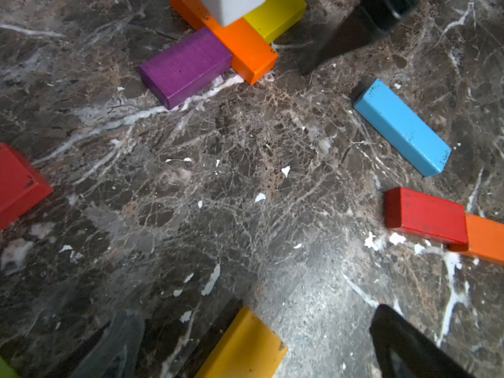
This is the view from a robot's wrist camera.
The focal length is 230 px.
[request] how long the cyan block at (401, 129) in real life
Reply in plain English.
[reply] About 8.7 cm.
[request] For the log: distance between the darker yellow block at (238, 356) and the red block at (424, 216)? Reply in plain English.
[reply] Best guess: 15.8 cm.
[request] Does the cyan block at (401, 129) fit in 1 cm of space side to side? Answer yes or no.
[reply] No.
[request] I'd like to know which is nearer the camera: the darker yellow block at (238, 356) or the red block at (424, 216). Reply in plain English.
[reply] The darker yellow block is in front.
